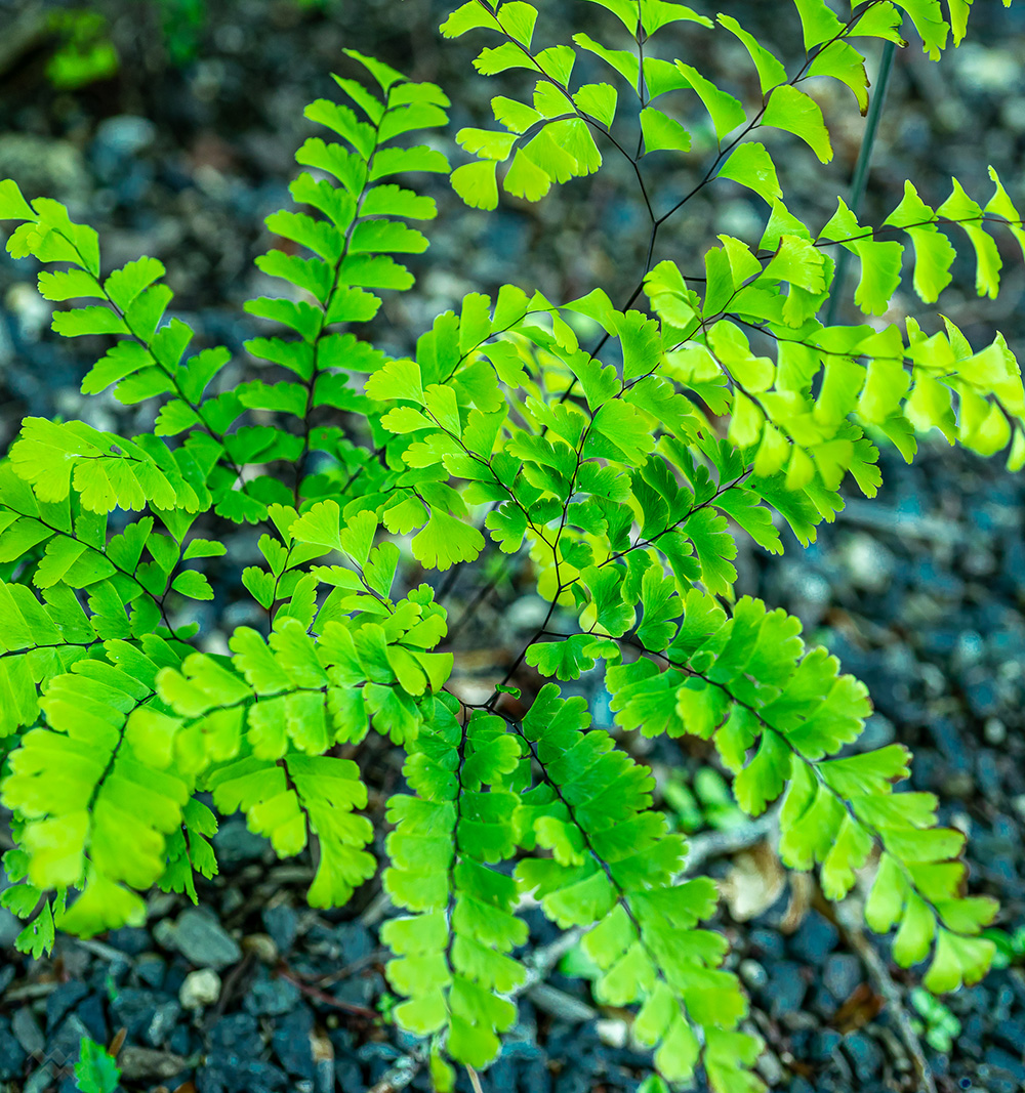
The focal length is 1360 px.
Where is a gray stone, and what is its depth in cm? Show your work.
Pixel: (202, 940)
Edge pixels: (175, 923), (238, 961)
Span in pixels = sqrt((238 - 175)**2 + (961 - 923)**2) = 74 px
Actual span ~ 2.1 cm
Depth = focal length * actual span / span in pixels = 1360 * 2.1 / 74 = 38.6 cm
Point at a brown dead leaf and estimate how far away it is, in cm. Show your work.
Pixel: (752, 882)
Edge pixels: (735, 918), (770, 846)
Span in pixels = sqrt((770 - 735)**2 + (918 - 846)**2) = 80 px
Actual span ~ 2.5 cm
Depth = focal length * actual span / span in pixels = 1360 * 2.5 / 80 = 42.5 cm
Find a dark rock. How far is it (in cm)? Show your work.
Pixel: (295, 1042)
Edge pixels: (294, 1010), (296, 1077)
Span in pixels = sqrt((296 - 294)**2 + (1077 - 1010)**2) = 67 px
Actual span ~ 1.9 cm
Depth = focal length * actual span / span in pixels = 1360 * 1.9 / 67 = 38.6 cm
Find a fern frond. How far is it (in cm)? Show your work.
Pixel: (824, 794)
Edge pixels: (680, 626), (988, 964)
Span in pixels = sqrt((988 - 680)**2 + (964 - 626)**2) = 457 px
Actual span ~ 10.4 cm
Depth = focal length * actual span / span in pixels = 1360 * 10.4 / 457 = 30.9 cm
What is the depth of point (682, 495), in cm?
34.5
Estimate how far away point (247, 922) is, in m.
0.404
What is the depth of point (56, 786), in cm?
28.8
